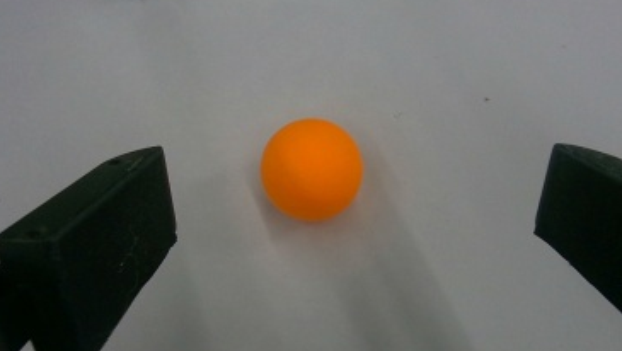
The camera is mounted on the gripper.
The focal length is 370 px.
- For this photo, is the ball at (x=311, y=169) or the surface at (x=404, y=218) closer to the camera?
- The ball at (x=311, y=169) is nearer the lens.
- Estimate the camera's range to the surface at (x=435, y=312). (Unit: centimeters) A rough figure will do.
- It's 15 cm away.
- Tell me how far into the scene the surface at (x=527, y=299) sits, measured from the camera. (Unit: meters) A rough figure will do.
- The surface at (x=527, y=299) sits about 0.15 m away.
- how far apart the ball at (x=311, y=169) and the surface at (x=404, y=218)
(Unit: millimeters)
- Around 53 mm.
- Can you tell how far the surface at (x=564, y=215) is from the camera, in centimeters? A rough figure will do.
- I'd estimate 8 cm.
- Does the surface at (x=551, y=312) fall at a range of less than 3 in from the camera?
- no
